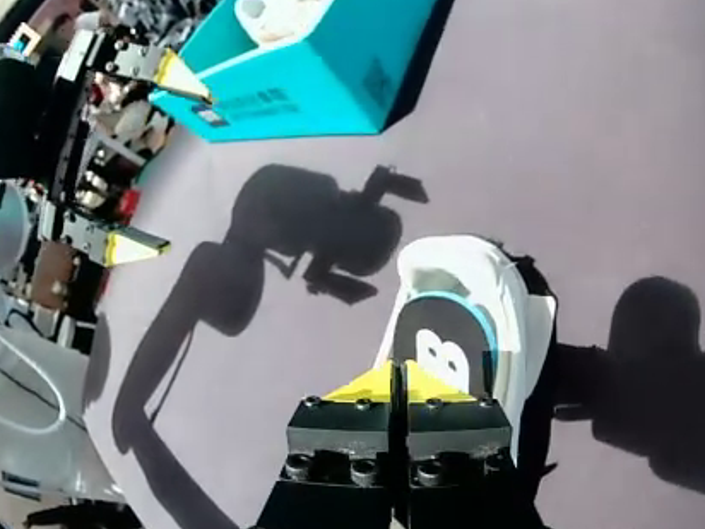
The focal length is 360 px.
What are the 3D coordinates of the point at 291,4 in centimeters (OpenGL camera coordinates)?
(-9.9, 36.1, -40.9)

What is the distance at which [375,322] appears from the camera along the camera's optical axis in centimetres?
29.7

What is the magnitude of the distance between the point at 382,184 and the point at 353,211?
0.126 ft

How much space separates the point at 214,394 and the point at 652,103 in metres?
0.53

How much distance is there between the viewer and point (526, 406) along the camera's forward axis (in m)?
0.21

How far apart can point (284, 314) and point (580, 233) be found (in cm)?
27.5

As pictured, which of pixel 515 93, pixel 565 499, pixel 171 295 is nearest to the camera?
pixel 565 499

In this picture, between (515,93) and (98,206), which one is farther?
(98,206)

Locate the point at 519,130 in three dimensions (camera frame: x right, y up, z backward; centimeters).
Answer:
(14.4, 11.6, -27.5)

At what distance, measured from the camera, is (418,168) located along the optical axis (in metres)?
0.32

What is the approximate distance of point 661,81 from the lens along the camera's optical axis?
205mm

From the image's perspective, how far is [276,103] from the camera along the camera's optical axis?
366 mm

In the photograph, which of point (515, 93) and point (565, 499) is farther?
point (515, 93)

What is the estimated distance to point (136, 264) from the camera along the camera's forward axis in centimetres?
59.3

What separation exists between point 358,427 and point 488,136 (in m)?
0.29

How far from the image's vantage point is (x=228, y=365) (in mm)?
376

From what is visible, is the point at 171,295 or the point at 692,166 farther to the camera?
the point at 171,295

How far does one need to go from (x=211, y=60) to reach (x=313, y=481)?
640 millimetres

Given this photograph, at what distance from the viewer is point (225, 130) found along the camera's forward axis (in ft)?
1.60

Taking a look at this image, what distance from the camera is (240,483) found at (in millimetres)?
320

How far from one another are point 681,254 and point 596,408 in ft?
0.41

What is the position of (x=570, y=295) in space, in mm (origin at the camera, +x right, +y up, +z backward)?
(151, -25, -219)

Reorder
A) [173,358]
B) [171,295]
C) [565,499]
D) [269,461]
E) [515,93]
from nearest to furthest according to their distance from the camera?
1. [565,499]
2. [515,93]
3. [269,461]
4. [173,358]
5. [171,295]
